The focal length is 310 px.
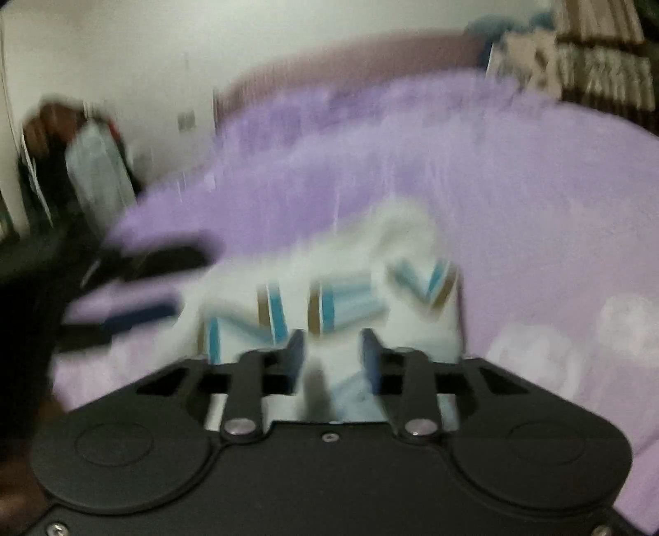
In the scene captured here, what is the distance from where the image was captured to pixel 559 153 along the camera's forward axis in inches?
18.52

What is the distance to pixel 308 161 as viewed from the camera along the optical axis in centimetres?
81.1

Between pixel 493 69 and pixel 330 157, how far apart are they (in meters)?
1.366

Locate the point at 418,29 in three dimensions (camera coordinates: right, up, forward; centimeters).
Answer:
(57.3, 161.6, 155.9)

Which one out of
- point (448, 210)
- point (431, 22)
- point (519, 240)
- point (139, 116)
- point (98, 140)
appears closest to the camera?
point (519, 240)

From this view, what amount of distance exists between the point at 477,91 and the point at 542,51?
0.660m

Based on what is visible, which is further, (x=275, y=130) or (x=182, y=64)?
(x=182, y=64)

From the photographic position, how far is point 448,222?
0.343 m

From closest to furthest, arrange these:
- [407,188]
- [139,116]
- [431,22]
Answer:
1. [407,188]
2. [431,22]
3. [139,116]

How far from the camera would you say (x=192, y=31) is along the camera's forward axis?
1.604 m

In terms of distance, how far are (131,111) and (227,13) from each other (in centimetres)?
116.0

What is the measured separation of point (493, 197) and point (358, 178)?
267 millimetres

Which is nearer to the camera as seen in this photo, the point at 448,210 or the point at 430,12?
the point at 448,210

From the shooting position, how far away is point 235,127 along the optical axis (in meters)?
1.401

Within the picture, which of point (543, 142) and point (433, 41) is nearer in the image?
point (543, 142)

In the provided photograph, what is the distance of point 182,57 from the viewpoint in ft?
5.648

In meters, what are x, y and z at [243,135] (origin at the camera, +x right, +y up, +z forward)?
(-0.444, 0.647, 1.355)

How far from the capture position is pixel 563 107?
0.845 meters

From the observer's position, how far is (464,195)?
395mm

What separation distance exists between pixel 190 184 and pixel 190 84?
1.480m

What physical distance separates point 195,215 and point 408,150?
515 mm

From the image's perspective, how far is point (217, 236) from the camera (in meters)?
0.503

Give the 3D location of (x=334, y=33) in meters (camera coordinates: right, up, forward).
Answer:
(-0.001, 1.587, 1.635)
